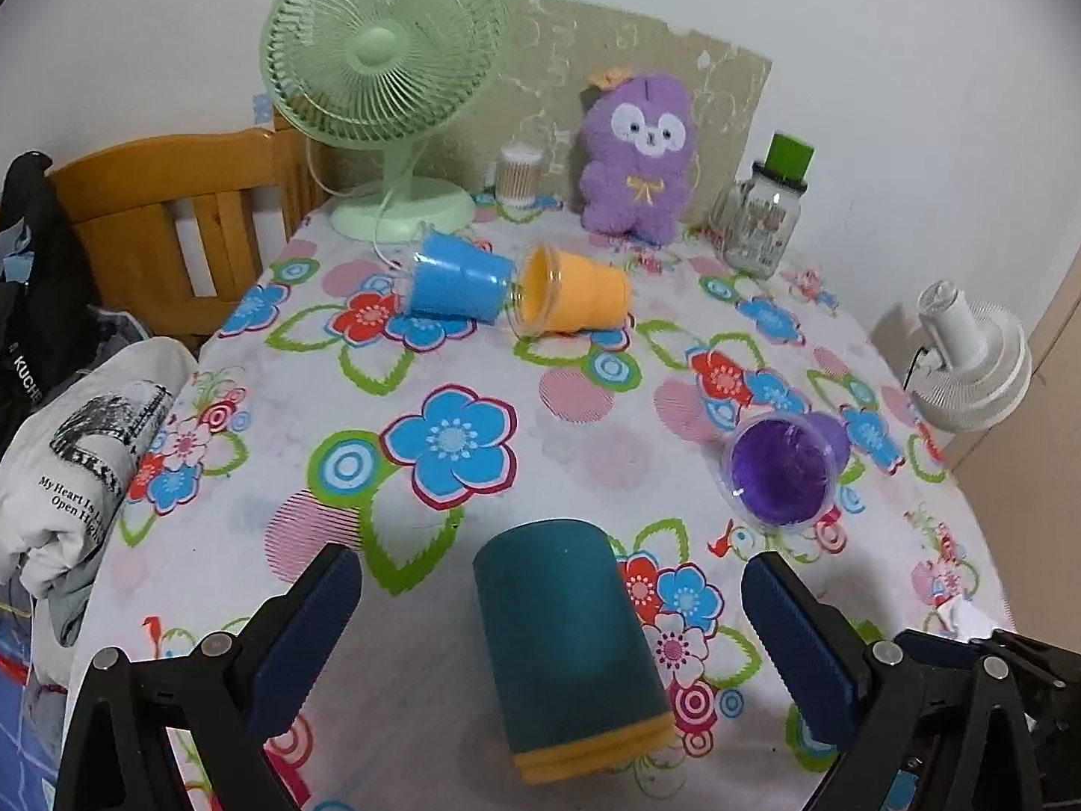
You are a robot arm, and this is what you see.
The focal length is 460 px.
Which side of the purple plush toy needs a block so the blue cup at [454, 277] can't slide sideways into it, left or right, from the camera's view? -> left
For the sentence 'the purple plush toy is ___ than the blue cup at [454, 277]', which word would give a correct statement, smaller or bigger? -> bigger
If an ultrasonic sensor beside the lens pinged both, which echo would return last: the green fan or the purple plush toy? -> the purple plush toy
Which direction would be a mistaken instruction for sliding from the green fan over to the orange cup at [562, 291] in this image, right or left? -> left
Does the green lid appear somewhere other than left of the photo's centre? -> yes
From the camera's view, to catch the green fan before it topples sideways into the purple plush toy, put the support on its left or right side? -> right
